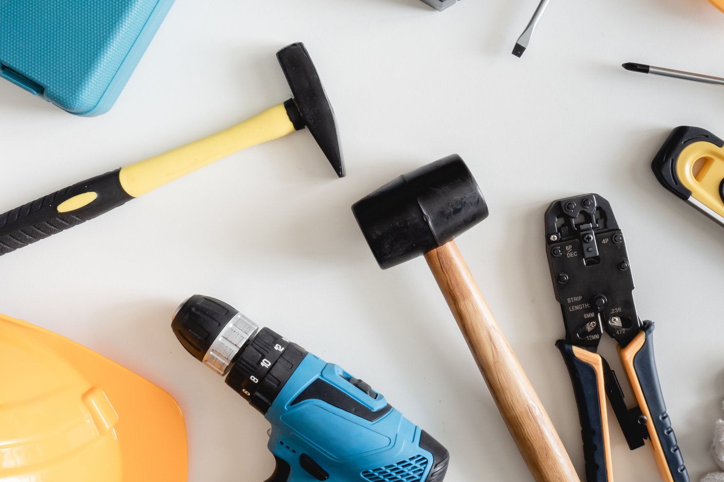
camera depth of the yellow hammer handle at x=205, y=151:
44.8 cm.
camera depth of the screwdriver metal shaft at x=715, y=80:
46.0 cm.
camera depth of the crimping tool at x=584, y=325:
46.6 cm.
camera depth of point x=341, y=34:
47.1 cm.
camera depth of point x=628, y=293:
46.6 cm.
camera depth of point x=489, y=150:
47.5 cm.
